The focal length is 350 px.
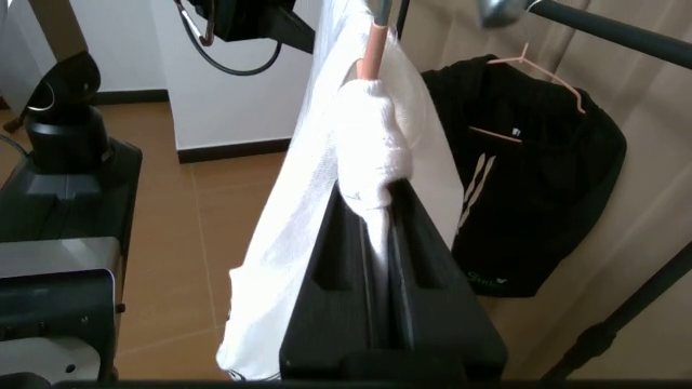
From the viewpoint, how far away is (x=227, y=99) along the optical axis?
5.971 ft

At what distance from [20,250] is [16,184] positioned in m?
0.116

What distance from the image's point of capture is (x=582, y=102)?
555 millimetres

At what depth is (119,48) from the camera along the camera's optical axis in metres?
1.986

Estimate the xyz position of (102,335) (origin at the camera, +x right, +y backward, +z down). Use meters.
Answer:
(-0.255, -0.355, 0.147)

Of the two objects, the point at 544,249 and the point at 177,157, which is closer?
the point at 544,249

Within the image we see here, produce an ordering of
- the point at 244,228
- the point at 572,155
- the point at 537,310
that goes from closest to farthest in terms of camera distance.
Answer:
1. the point at 572,155
2. the point at 537,310
3. the point at 244,228

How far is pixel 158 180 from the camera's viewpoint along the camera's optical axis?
1761 mm

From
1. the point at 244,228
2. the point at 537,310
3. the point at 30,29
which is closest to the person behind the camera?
the point at 30,29

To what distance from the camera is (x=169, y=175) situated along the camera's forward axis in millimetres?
1802

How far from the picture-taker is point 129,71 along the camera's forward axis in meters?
2.090

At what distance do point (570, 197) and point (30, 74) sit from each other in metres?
0.793

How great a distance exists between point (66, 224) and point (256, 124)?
1618 millimetres

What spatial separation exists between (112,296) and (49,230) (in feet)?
0.392

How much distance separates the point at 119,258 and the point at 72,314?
0.073m

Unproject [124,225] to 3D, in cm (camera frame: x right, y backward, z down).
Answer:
(-28.8, -44.5, 3.9)

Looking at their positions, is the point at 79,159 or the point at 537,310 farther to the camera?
the point at 537,310

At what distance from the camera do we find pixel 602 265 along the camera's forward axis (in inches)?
28.67

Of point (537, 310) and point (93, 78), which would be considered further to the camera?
point (537, 310)

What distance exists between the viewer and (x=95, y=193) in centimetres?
45.9

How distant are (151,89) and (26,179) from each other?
2.055m

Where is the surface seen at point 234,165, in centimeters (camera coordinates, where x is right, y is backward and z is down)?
(-63.3, -195.3, -16.6)

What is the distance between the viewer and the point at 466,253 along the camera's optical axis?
72.6 cm
